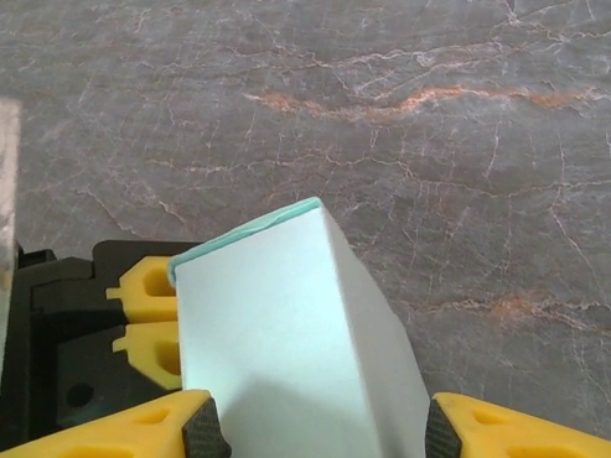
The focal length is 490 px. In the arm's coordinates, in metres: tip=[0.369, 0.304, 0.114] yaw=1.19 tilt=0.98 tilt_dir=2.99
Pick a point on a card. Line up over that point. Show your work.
Card: pixel (304, 374)
Going straight down, the gripper lands at: (321, 415)
Gap right in the image ≈ -0.002 m
Gap up in the image ≈ 0.008 m
Image right, in the arm's axes = (cos(yaw), sin(yaw)) = (cos(1.19), sin(1.19)) = (0.372, 0.928)
Image up, in the arm's axes = (-sin(yaw), cos(yaw)) = (-0.928, 0.372)
Move = gap right × image right + gap up × image up = -0.002 × (0.372, 0.928) + 0.008 × (-0.928, 0.372) = (-0.008, 0.001) m
Target = tip + move = (0.369, 0.304) + (-0.008, 0.001) = (0.361, 0.305) m
Length of the move = √((-0.008)² + 0.001²) = 0.008 m
Lined up to begin with (within 0.02 m)? 0.008 < 0.02, so yes
